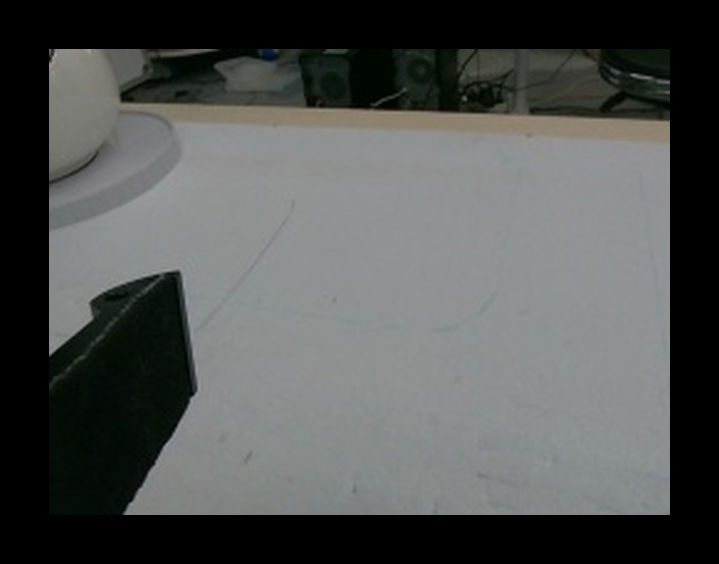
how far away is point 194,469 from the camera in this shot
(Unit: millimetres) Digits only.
201
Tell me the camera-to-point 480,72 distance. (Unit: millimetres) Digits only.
2207
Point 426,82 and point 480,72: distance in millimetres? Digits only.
539
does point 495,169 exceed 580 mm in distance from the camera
no
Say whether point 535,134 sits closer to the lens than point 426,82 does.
yes
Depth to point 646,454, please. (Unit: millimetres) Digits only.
183
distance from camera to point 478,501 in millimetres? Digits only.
178
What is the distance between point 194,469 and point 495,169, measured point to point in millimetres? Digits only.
250
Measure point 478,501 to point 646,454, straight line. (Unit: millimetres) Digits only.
62
